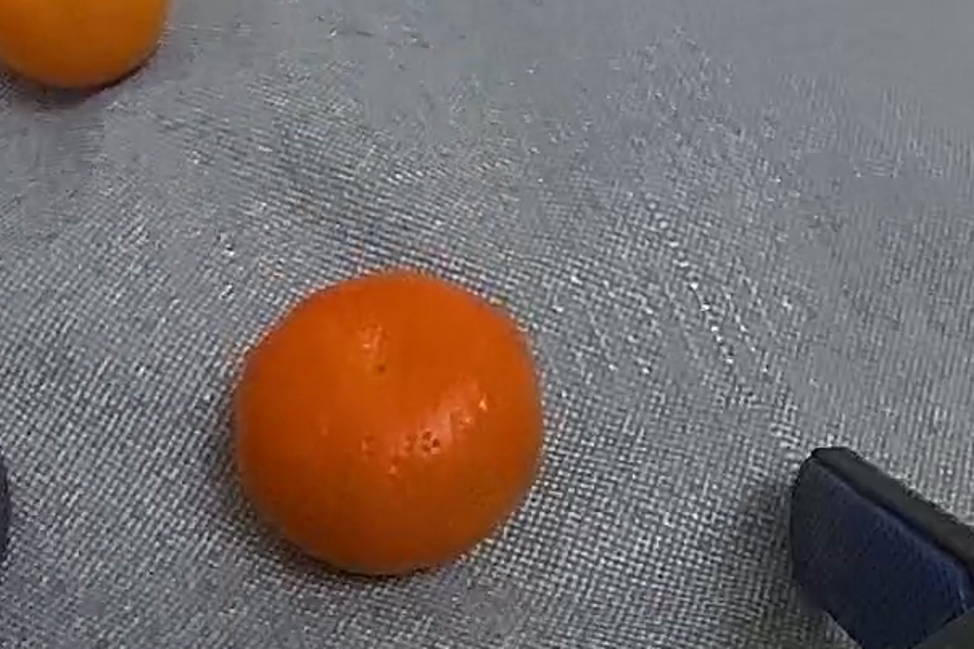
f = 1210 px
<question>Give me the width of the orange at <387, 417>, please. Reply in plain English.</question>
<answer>Around 3.5 cm, I'd say.</answer>
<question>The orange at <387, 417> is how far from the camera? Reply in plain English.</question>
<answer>Its depth is about 12.8 cm.</answer>
